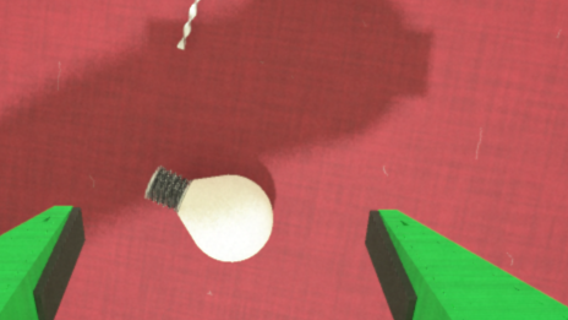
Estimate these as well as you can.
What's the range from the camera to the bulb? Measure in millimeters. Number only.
210

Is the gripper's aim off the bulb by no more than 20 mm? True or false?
False.

